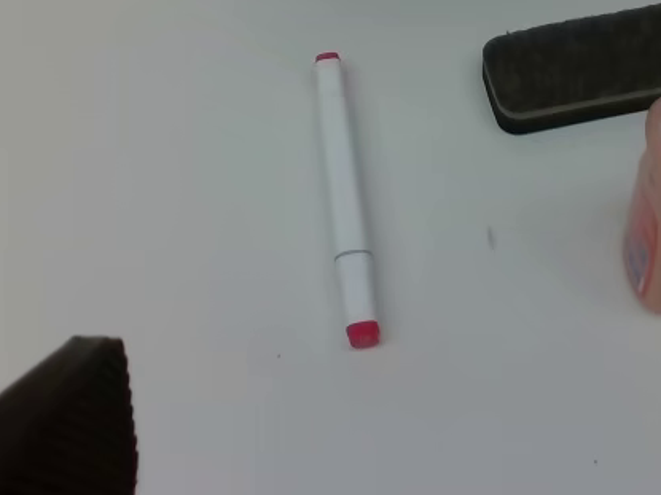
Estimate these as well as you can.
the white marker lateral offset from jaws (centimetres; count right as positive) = -3
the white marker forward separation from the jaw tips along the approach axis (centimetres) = 27
